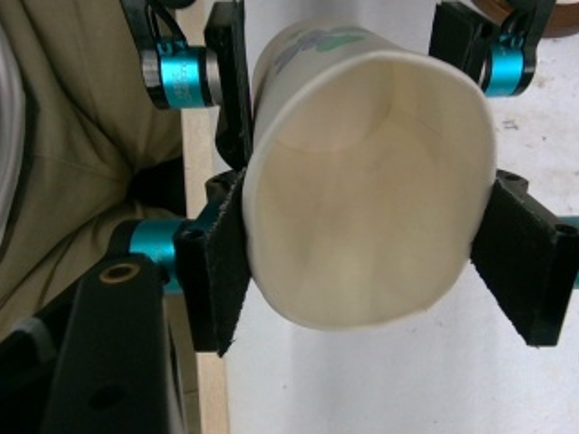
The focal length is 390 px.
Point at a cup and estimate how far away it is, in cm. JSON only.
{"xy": [371, 167], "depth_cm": 13.0}
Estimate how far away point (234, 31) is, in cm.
8.7
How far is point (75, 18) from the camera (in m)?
0.290
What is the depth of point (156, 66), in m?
0.093
